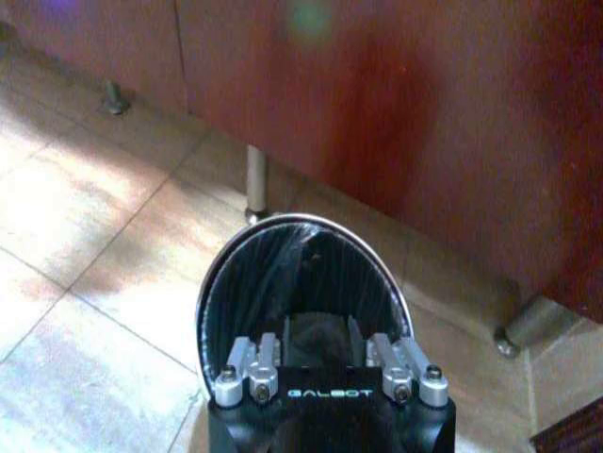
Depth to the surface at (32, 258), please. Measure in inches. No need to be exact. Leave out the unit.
32
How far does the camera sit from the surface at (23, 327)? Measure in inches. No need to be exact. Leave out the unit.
28
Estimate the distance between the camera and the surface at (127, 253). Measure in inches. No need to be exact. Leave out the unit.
33
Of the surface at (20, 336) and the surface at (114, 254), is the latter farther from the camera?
yes
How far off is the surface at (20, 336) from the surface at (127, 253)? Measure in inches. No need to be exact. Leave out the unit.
10
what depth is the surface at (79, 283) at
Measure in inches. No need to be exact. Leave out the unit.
31
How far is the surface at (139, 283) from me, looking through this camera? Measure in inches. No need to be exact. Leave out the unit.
32
